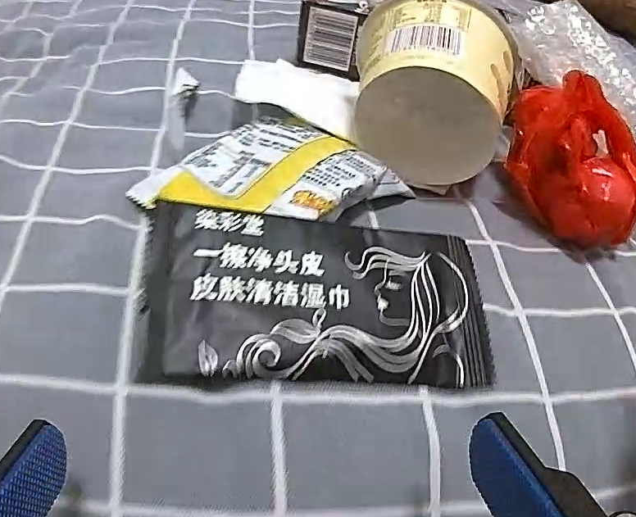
Tell me the distance from the viewpoint to the point at (258, 400). Measure in centimeters. Roughly is fine. Say it as you would aloud.
Fifteen centimetres.
Range to the point at (565, 13) in centimeters? Roughly is fine. Say it as you would aloud.
Twenty-four centimetres.
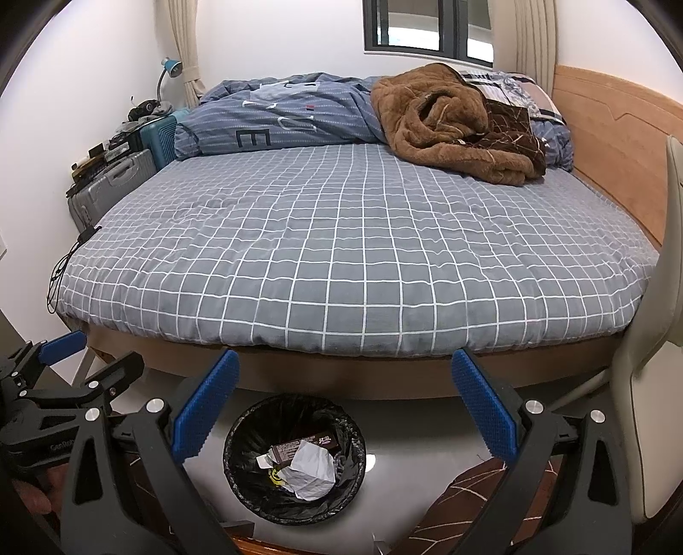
Tell me the distance from the viewpoint to the point at (295, 97). Measure in centimeters. Roughly is fine. Say it as you would aloud.
Ninety-one centimetres.
Range to the point at (319, 429) in centimeters? Roughly is fine. Say it as you would aloud.
Fifty-three centimetres.
